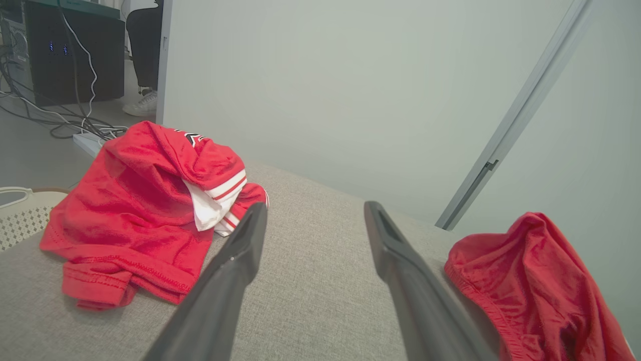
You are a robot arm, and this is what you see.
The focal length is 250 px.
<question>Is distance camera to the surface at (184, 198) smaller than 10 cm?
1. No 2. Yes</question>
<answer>1.</answer>
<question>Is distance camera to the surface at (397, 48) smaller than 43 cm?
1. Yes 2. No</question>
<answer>2.</answer>
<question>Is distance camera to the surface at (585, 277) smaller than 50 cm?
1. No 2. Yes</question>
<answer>2.</answer>
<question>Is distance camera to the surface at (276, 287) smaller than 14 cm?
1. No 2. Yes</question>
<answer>1.</answer>
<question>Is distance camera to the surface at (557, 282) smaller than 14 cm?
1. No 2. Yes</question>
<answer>1.</answer>
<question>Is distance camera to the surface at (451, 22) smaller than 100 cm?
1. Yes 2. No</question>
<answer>1.</answer>
